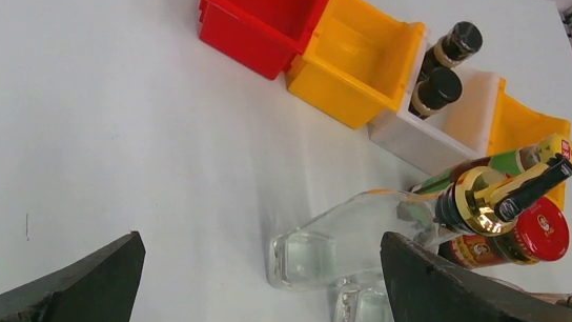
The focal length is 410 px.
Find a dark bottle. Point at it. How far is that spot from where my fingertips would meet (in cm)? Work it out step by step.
Where the fingertips would meet: at (260, 242), depth ≈ 14.9 cm
Dark bottle: at (441, 89), depth ≈ 43.8 cm
Ahead = object depth − fingertip depth = 43.8 − 14.9 = 28.9 cm
Right of the fingertips ≈ 19.0 cm
Down from the fingertips ≈ -12.9 cm
Straight-line distance = √(ahead² + right² + down²) = √(28.9² + 19.0² + (-12.9)²) = 36.9 cm
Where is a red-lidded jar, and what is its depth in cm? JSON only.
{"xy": [538, 238], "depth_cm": 38.0}
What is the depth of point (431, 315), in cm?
10.4
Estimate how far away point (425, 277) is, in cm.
10.8
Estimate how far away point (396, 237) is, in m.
0.136
